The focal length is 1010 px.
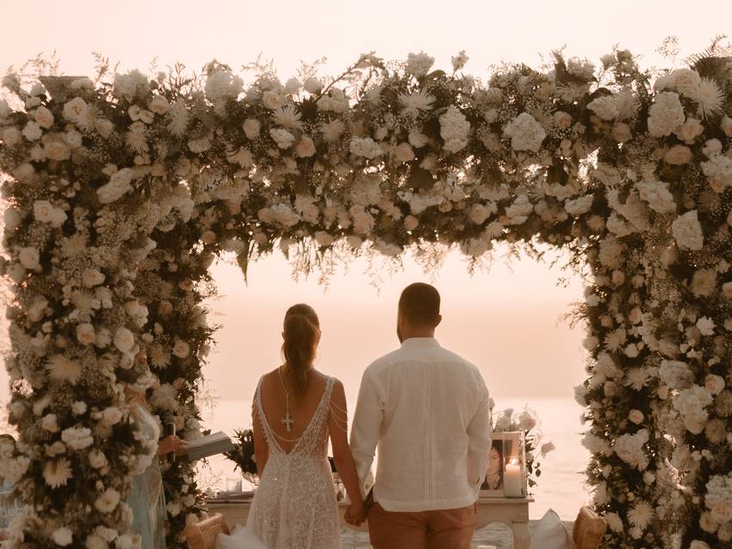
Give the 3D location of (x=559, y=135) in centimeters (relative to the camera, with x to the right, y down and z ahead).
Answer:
(90, -64, 467)

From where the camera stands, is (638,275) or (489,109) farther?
(638,275)

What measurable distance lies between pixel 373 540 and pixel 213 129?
2.04 m

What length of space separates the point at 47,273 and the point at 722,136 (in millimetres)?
3152

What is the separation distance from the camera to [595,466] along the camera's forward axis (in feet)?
23.1

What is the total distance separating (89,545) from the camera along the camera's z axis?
4514 millimetres

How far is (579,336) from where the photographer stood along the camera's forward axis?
7.37 metres

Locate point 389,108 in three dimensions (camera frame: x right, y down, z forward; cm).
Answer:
(11, -77, 468)

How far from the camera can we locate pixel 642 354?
681cm

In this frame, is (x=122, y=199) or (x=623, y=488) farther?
(x=623, y=488)

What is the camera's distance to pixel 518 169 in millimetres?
4829

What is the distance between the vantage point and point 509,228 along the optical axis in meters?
6.90

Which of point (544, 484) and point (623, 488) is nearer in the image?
point (623, 488)

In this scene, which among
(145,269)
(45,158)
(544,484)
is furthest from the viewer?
(544,484)

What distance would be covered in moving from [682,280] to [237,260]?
311cm

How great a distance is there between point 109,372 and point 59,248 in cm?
62

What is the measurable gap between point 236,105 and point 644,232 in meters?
2.45

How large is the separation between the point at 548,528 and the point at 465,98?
197 cm

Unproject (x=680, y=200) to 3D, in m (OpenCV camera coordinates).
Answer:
(1.45, -0.34, 4.64)

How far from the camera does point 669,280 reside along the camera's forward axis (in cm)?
476

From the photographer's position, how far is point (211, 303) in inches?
280

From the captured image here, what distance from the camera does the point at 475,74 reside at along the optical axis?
15.6 ft

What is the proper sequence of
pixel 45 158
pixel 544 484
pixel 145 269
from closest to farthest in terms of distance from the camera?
1. pixel 45 158
2. pixel 145 269
3. pixel 544 484
